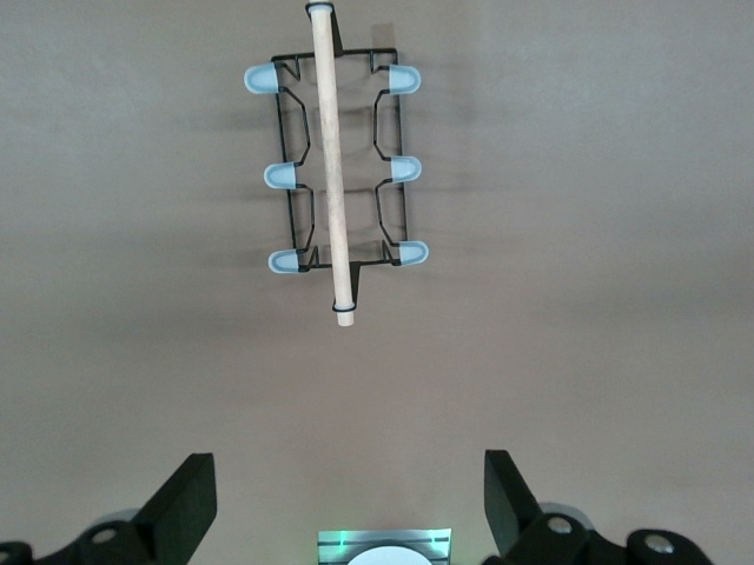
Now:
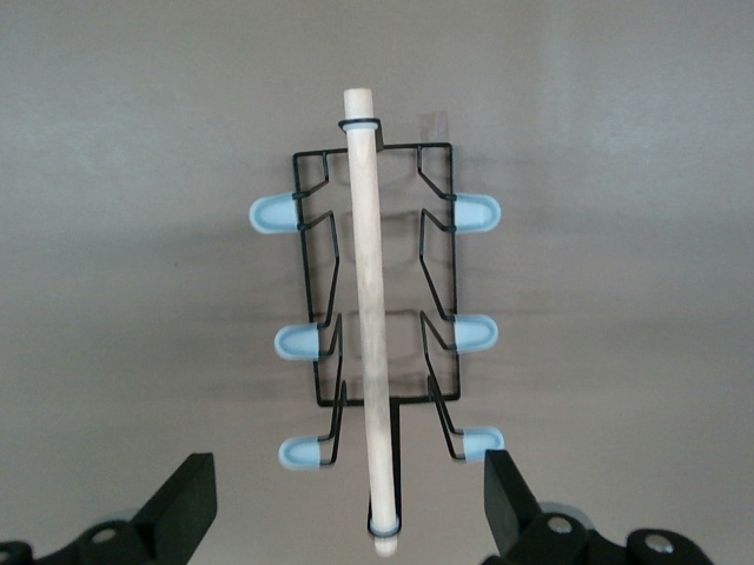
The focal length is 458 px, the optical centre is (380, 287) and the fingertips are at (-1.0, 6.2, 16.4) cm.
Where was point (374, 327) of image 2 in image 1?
[333, 153]
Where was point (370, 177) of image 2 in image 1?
[328, 44]
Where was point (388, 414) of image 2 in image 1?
[344, 221]
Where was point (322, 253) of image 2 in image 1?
[296, 141]
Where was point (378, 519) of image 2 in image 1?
[339, 299]
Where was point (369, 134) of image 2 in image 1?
[326, 14]
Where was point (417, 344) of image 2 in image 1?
[374, 217]
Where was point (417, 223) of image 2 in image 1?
[371, 115]
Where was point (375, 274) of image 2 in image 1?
[333, 117]
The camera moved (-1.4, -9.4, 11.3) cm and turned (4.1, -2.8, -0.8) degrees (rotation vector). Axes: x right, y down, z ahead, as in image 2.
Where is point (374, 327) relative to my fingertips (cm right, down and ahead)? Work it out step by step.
Same point in image 1: (333, 153)
Lens distortion: small
With the camera's turn undone = (333, 153) rotated by (-4.1, 2.8, 0.8) degrees = (358, 188)
Parallax in y = 188 - 327 = -139 px
Pixels from centre = 188 - 287 = -99 px
Depth = (focal length * move down - pixels from centre * move ahead) / parallax = (458 * (-9.4) - (-99) * 11.3) / (-139) = (-4305.2 - (-1118.7)) / (-139) = -3186.5 / (-139) = 22.9 cm
Right of the camera = (x - centre x) * depth / focal length = (374 - 380) * 22.9 / 458 = -0.3 cm
Down from the camera = (y - centre y) * depth / focal length = (327 - 287) * 22.9 / 458 = 2.0 cm
From the fingertips = (right, down, depth) - fingertips = (-0.3, 2.0, 22.9) - (-1.0, 6.2, 16.4) = (0.7, -4.2, 6.5) cm
Between the fingers? no
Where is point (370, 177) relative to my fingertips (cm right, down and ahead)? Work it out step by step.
Same point in image 1: (328, 44)
Lens distortion: small
With the camera's turn undone = (328, 44) rotated by (-4.1, 2.8, 0.8) degrees = (355, 85)
Parallax in y = 85 - 177 = -92 px
Pixels from centre = 85 - 287 = -202 px
Depth = (focal length * move down - pixels from centre * move ahead) / parallax = (458 * (-9.4) - (-202) * 11.3) / (-92) = (-4305.2 - (-2282.6)) / (-92) = -2022.6 / (-92) = 22.0 cm
Right of the camera = (x - centre x) * depth / focal length = (370 - 380) * 22.0 / 458 = -0.5 cm
Down from the camera = (y - centre y) * depth / focal length = (177 - 287) * 22.0 / 458 = -5.3 cm
From the fingertips = (right, down, depth) - fingertips = (-0.5, -5.3, 22.0) - (-1.0, 6.2, 16.4) = (0.5, -11.5, 5.6) cm
Between the fingers? no
